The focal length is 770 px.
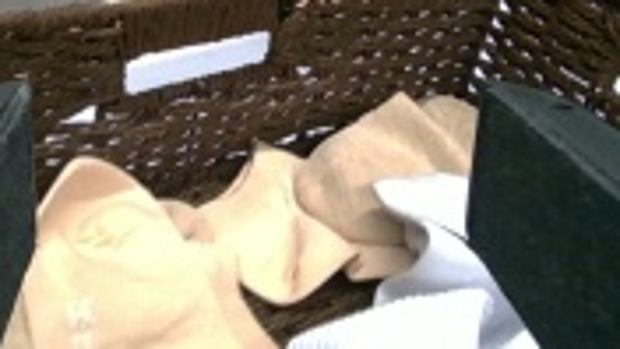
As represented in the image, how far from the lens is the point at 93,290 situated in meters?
0.30

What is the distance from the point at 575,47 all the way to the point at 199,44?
0.19m

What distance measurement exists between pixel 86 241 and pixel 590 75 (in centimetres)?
25.9

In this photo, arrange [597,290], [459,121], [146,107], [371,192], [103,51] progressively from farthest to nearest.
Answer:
[459,121] > [371,192] > [146,107] > [103,51] > [597,290]

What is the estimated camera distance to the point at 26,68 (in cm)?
29.8

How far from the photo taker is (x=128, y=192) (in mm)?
350

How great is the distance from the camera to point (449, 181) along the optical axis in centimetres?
35.5

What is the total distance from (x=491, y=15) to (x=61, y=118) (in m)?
0.25

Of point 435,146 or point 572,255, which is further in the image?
point 435,146

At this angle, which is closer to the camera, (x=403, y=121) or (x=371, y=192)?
(x=371, y=192)

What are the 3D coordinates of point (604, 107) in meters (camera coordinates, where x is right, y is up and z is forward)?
(0.142, 0.034, 0.405)

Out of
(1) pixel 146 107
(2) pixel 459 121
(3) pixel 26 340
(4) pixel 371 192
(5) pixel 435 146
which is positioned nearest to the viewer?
(3) pixel 26 340

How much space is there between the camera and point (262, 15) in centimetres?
35.3

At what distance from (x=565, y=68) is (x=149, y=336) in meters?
0.25

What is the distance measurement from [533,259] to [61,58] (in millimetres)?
251

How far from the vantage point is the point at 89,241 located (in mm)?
322

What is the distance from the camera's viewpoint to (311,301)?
0.35 m

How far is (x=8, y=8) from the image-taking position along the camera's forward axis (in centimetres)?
149.0

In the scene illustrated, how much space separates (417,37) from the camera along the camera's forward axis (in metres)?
0.42

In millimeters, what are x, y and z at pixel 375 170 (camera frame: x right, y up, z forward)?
(31, 2, 391)

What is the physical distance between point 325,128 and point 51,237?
170mm

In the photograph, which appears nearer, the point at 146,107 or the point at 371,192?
the point at 146,107

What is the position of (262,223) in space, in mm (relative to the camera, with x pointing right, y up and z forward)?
(-24, -23, 370)
